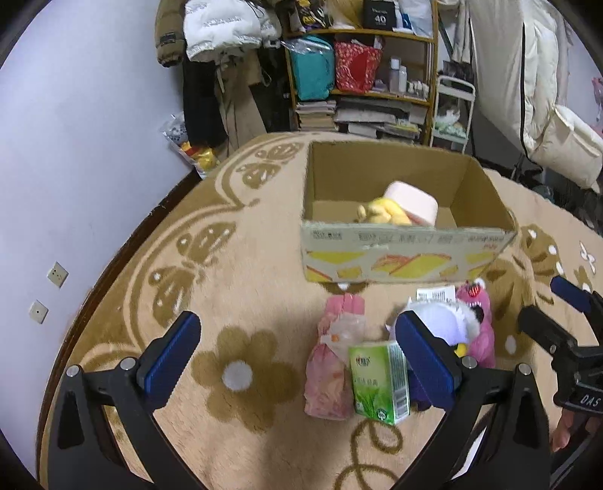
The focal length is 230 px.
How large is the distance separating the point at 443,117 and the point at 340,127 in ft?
1.805

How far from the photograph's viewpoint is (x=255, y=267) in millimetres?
306

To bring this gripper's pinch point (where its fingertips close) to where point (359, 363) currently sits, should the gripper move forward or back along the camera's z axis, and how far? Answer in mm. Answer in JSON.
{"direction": "forward", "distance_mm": 52}

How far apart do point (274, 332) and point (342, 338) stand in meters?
0.077

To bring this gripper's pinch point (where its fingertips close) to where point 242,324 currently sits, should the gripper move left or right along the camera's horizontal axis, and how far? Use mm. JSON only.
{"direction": "left", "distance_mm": 65}

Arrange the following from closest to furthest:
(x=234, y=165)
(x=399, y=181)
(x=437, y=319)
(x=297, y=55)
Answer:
(x=437, y=319) → (x=399, y=181) → (x=234, y=165) → (x=297, y=55)

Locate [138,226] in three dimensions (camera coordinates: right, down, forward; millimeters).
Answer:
(-831, -103, 1003)

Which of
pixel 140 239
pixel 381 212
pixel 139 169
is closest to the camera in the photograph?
pixel 381 212

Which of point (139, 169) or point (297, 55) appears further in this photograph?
point (139, 169)

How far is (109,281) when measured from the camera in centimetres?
85.5

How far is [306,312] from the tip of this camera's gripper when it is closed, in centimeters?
13.9

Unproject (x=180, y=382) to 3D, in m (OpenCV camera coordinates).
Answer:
(-0.134, 0.157, 0.208)

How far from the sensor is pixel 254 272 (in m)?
0.302

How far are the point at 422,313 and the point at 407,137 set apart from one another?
3.712 ft

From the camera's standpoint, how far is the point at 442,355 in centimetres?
6.6

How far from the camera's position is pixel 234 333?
0.252 m

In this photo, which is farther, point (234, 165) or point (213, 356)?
point (234, 165)

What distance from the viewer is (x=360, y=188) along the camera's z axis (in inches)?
13.04

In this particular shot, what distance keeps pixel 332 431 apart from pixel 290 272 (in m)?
0.198

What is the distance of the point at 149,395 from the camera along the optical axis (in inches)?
2.06

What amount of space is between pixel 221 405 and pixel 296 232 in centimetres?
25.0

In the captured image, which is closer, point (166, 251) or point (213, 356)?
point (213, 356)

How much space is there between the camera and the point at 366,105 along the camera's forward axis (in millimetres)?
986

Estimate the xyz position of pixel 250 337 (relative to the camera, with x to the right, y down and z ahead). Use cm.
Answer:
(-5.4, 10.4, 24.8)

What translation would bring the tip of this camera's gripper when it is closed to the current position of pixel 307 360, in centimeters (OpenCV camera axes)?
(1.0, 8.7, 9.7)

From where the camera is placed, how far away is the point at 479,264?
226 mm

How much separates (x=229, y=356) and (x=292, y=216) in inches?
8.81
